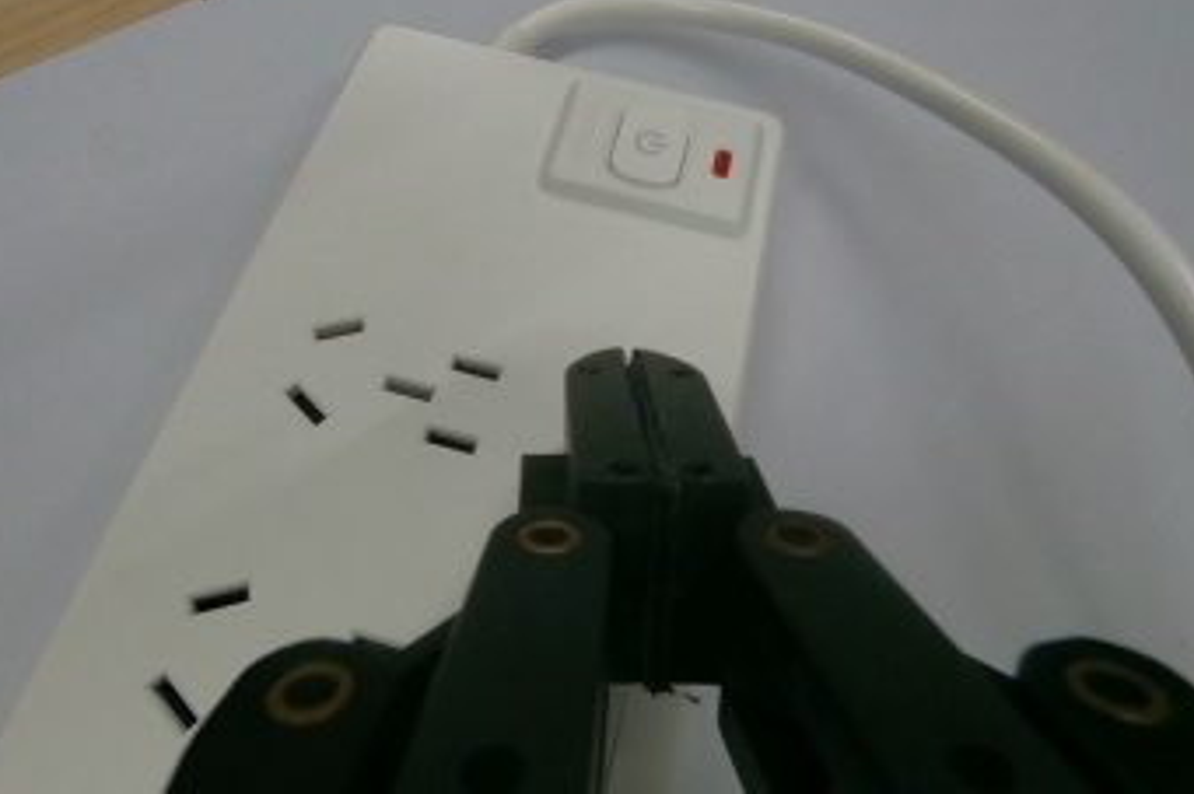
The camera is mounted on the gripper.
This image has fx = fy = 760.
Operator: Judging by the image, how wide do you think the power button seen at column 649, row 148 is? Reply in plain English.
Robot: To fit around the power button seen at column 649, row 148, the fingers should spread 1.2 cm.
